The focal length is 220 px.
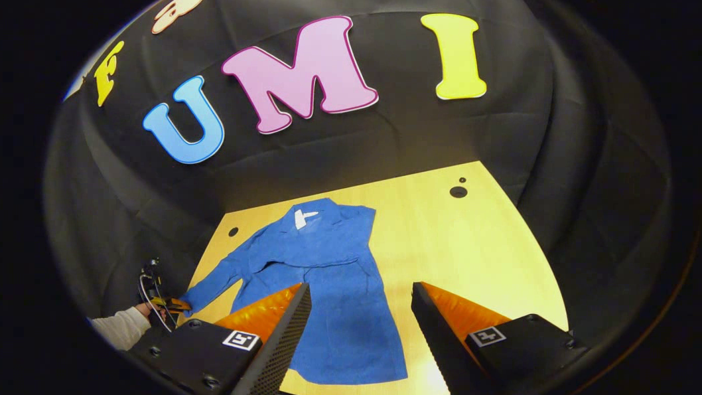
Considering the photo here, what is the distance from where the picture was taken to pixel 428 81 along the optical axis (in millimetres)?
448

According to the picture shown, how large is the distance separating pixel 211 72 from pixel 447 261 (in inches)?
32.37

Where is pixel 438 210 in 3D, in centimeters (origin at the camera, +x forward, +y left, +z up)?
(57.0, -25.0, -4.3)

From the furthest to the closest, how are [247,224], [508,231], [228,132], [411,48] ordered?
[247,224], [228,132], [508,231], [411,48]

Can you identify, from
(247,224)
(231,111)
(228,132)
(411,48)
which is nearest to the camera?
(411,48)

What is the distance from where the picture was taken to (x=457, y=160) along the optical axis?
679mm

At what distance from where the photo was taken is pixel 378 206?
0.660m

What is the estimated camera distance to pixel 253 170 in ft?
2.297

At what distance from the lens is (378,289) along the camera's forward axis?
42.7cm

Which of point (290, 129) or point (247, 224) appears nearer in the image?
point (290, 129)

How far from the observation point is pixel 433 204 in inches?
23.41

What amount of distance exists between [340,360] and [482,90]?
82.3cm

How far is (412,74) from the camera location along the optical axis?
436mm

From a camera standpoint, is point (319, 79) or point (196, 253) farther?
point (196, 253)

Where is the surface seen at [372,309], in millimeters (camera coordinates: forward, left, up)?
(390, -45, -267)

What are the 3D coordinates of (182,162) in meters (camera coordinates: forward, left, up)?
(0.613, 0.645, 0.154)

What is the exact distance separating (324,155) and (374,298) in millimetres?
487

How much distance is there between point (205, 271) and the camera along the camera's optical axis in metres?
0.622

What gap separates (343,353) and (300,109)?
0.660m

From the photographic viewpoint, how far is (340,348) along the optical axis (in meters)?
0.325

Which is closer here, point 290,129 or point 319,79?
point 319,79

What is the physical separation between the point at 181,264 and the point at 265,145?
2.671 feet

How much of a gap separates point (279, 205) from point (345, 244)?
403 millimetres
